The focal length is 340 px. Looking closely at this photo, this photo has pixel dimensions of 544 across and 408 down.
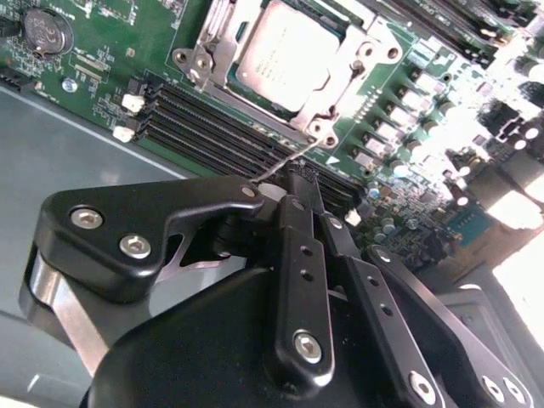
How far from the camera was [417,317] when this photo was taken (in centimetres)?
9.9

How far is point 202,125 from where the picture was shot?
19.5 cm

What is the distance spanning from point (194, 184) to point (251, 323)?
0.047 m

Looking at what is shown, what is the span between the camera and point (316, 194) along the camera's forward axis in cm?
14.1

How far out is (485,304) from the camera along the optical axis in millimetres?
186

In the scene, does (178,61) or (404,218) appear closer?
(178,61)

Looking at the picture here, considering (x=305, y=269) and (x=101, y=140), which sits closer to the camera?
(x=305, y=269)

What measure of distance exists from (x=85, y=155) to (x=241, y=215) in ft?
0.413

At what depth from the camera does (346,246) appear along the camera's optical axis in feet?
0.371

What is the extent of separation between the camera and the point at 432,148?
19.6 centimetres

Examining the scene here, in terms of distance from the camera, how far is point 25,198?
0.484 ft

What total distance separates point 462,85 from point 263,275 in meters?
0.159

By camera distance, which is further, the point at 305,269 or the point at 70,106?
the point at 70,106

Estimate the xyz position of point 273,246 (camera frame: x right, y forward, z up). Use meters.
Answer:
(0.001, 0.099, -0.013)

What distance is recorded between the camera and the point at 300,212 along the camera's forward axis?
0.381 feet

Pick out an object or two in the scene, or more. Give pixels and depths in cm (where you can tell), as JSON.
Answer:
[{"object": "thin wire locking lever", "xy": [293, 156]}, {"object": "silver cpu cover", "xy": [339, 95], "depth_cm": 17.8}]

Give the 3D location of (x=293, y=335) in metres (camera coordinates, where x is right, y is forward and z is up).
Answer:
(0.004, 0.064, -0.025)

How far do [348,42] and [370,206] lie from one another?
101mm
